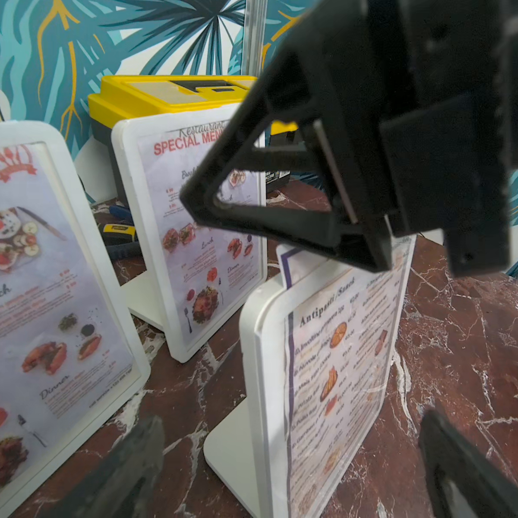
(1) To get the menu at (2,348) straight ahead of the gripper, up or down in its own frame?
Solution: Down
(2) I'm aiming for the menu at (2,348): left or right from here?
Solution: Left
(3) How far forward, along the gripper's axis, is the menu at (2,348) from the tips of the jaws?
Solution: 7.4 cm
